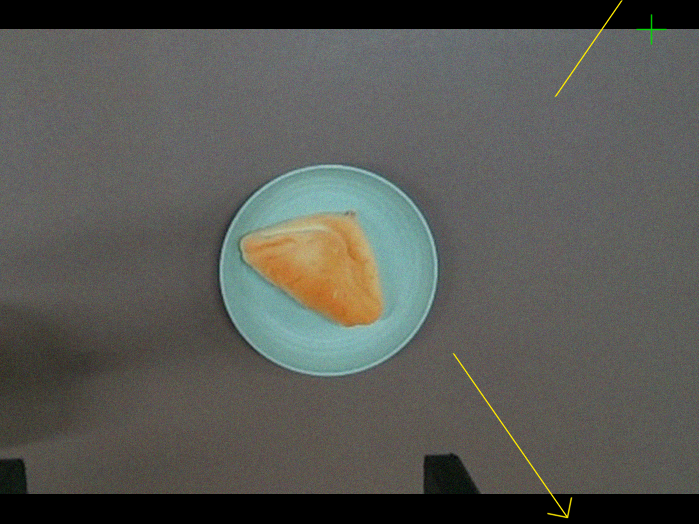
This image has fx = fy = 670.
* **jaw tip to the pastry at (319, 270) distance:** 44.1 cm
